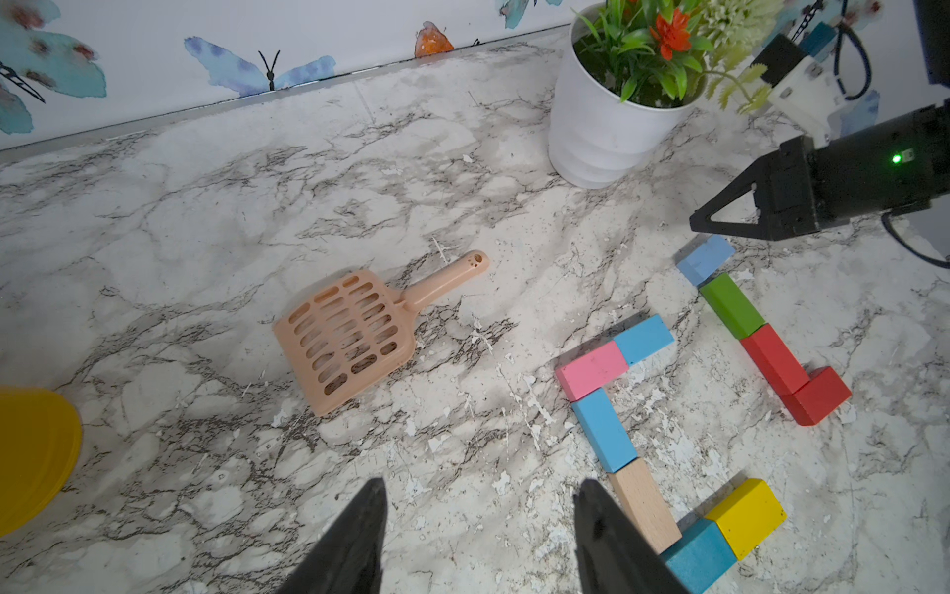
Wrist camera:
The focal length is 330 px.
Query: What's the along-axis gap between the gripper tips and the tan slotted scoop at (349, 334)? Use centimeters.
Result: 16.7 centimeters.
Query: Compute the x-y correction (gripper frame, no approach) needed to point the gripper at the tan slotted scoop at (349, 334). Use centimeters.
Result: Left 10.5 centimeters; down 5.5 centimeters.
